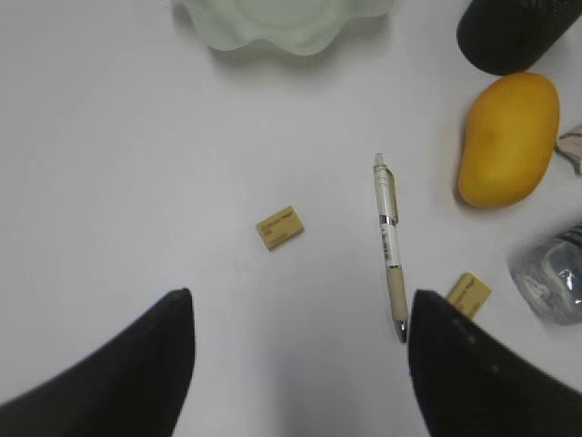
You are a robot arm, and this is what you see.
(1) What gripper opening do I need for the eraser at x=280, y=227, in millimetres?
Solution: 22 mm.
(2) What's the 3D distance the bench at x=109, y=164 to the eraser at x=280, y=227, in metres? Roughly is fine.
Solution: 0.15 m.
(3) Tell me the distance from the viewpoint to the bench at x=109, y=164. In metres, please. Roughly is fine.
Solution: 0.36 m.
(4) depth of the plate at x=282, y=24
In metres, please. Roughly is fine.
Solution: 0.40 m.
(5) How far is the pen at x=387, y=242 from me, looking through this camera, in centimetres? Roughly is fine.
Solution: 34 cm.
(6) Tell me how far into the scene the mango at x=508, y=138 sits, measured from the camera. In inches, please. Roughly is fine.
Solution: 13 in.
